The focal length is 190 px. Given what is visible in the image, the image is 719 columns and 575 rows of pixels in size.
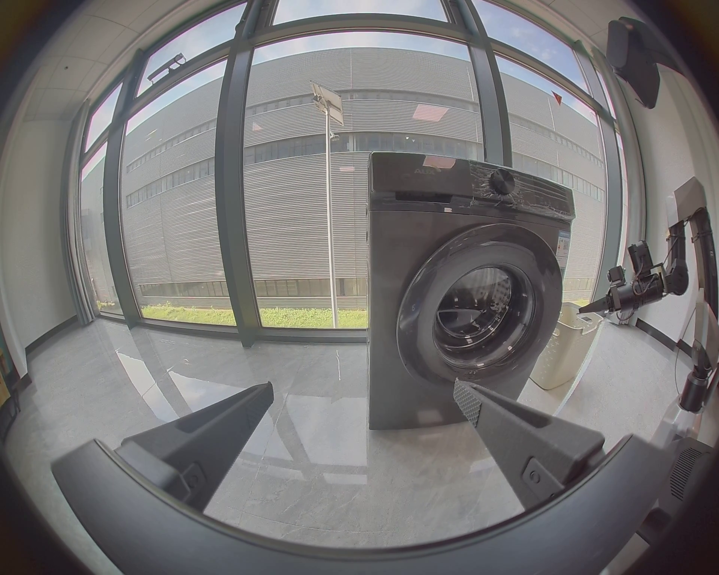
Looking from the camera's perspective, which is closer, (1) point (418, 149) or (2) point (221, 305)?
(1) point (418, 149)

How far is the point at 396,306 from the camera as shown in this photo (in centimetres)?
43.4

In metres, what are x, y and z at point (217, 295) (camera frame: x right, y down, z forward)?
(-0.957, 0.051, 1.141)

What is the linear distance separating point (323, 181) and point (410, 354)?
91.6 cm

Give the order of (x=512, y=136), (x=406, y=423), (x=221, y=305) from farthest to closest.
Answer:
(x=221, y=305), (x=512, y=136), (x=406, y=423)

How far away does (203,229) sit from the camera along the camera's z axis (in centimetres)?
99.5

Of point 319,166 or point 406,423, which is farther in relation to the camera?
point 319,166

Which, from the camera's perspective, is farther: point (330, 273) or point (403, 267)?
point (330, 273)

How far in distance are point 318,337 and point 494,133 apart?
1.538m

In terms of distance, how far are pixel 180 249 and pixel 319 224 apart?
1.025 metres

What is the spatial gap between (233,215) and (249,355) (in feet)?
2.588

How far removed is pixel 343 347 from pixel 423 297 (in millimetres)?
821

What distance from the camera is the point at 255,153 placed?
0.871 m

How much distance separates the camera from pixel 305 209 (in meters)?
0.976

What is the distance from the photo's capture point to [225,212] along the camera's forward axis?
0.838 meters

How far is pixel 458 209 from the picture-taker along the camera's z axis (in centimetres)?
36.0

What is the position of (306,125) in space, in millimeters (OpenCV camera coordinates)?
(-274, -858, 825)

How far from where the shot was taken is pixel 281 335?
1.146 m

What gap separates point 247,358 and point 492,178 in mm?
1291

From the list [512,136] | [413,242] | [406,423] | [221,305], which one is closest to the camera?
[413,242]

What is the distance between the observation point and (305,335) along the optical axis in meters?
1.148

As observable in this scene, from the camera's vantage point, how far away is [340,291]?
3.670 feet

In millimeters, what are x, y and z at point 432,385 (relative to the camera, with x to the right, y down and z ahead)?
(210, 277, 498)
